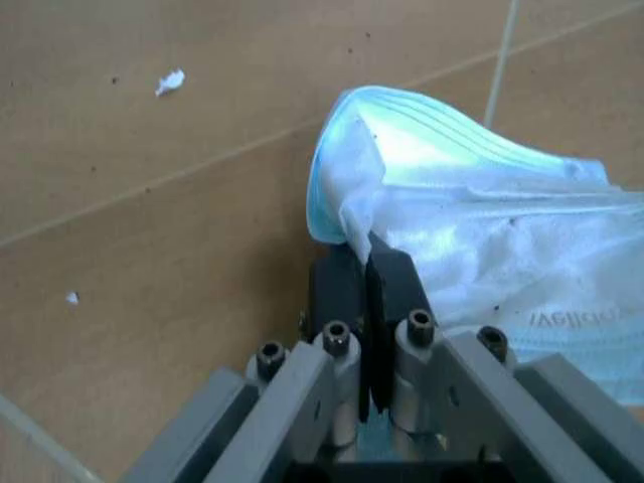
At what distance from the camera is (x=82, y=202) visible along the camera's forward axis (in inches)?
6.26

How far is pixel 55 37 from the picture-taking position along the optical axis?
19.9 cm

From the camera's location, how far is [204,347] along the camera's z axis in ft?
0.44

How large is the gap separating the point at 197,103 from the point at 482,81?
6.00 inches

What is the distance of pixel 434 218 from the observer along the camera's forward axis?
0.13 meters

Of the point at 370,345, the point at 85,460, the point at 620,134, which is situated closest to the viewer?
the point at 370,345

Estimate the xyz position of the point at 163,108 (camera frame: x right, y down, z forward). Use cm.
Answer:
(-8.4, -5.5, 17.6)

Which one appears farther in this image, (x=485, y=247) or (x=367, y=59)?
(x=367, y=59)

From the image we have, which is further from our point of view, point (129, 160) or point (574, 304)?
point (129, 160)

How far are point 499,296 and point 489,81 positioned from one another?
9.5cm

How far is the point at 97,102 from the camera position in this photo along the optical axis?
0.590 feet

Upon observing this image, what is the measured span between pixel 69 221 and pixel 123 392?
0.237 ft

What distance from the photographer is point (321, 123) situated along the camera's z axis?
0.17 meters

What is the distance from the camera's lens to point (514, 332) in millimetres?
121

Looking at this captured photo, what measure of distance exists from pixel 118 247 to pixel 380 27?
16.4 centimetres

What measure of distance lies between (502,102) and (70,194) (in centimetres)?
22.1

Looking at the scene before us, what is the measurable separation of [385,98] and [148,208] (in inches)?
4.59

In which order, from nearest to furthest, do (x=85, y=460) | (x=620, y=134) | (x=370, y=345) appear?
(x=370, y=345) → (x=85, y=460) → (x=620, y=134)

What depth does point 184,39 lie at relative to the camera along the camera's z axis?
192 mm

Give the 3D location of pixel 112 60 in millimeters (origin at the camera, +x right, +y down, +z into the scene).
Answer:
(-122, -81, 190)

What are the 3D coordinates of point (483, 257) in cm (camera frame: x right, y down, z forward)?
(6.5, 0.4, 12.9)

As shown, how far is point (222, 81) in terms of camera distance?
0.18 m
